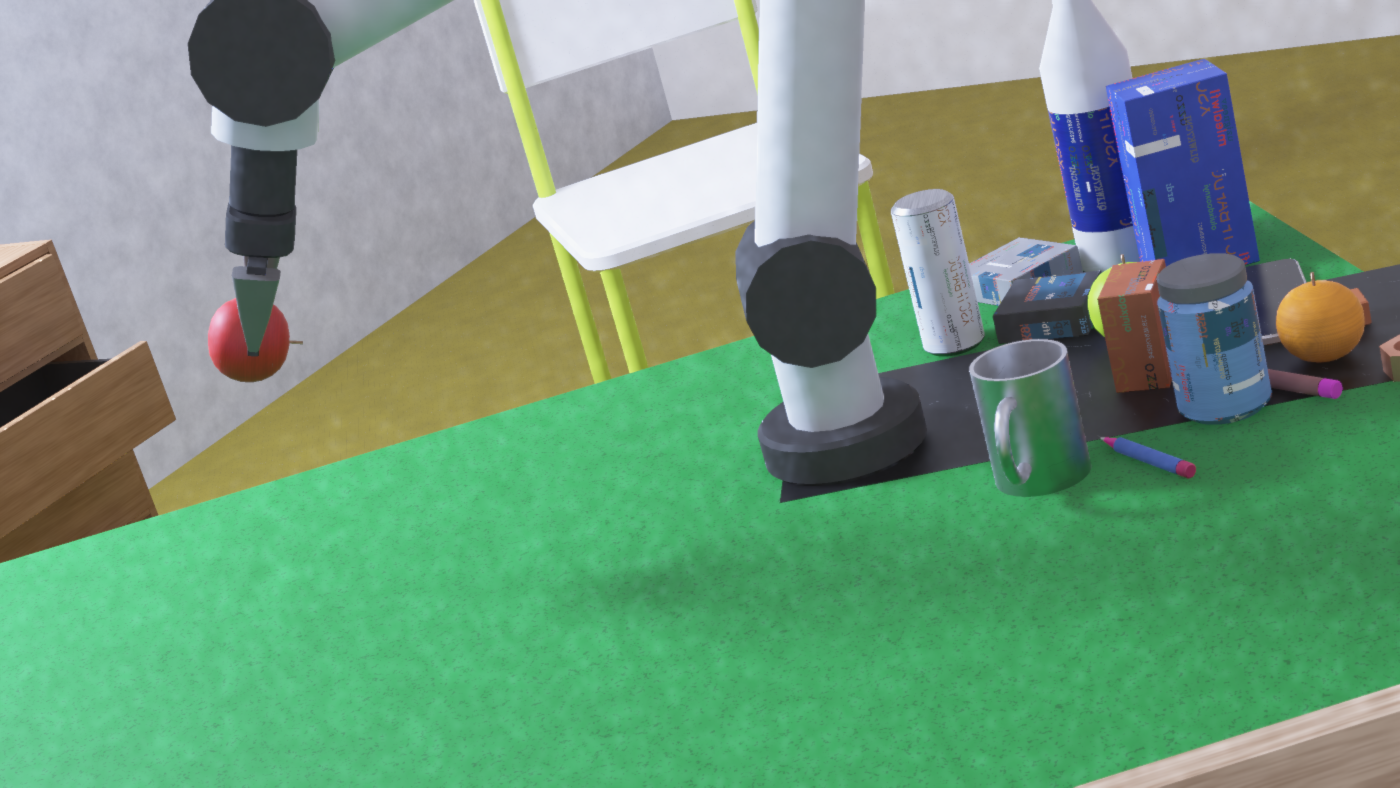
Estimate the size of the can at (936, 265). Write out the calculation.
Physical size ≈ 14.1 cm
Edge pixels: (919, 191), (956, 354)
Size in pixels = √((956 − 919)² + (354 − 191)²) = 167 px
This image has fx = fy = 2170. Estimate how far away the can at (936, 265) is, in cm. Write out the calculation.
Distance from the camera = focal length × physical size / size in pixels = 2170 × 14.1 / 167 = 183.2 cm
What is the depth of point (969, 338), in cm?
182.3
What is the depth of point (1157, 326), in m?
1.636
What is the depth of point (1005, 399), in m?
1.509
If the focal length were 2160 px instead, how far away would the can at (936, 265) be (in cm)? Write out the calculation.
Distance from the camera = focal length × physical size / size in pixels = 2160 × 14.1 / 167 = 182.4 cm
